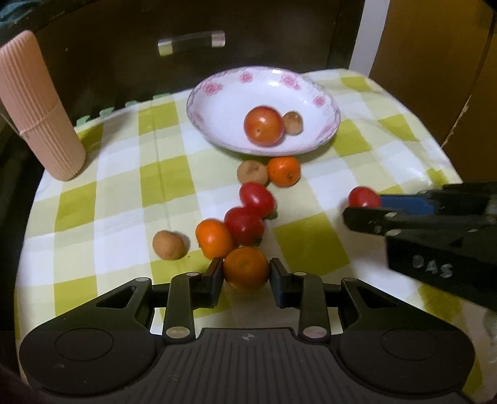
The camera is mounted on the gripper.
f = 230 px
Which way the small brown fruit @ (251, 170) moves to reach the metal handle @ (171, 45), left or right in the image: left.
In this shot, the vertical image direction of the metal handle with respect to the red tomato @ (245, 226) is up.
